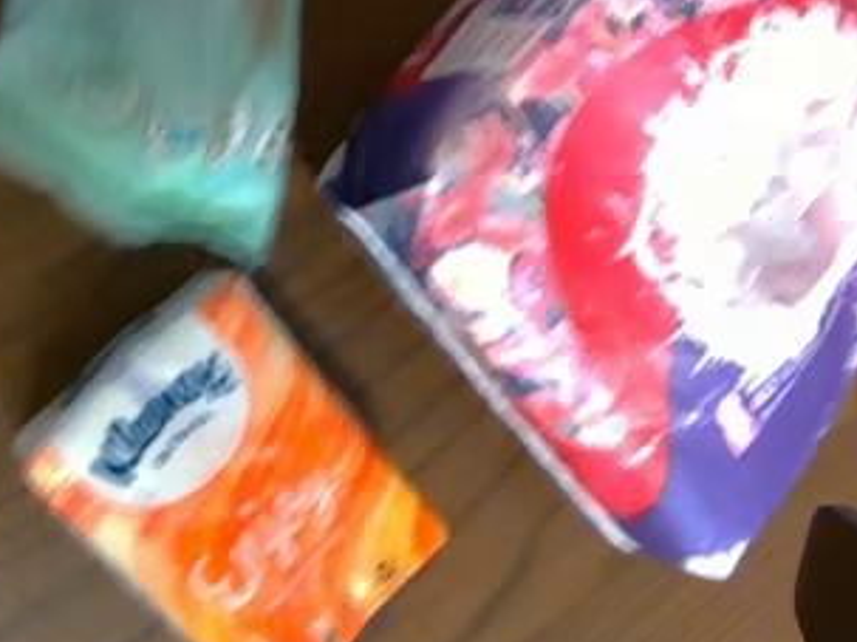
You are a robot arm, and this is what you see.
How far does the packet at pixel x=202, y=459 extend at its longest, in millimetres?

About 73 millimetres.

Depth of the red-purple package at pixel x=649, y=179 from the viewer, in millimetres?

About 175 millimetres.

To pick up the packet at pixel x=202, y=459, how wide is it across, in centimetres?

About 5.2 centimetres.

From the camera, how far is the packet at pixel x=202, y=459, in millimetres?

About 167 millimetres.

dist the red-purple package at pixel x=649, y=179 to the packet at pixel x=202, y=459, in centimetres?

About 9.9 centimetres.

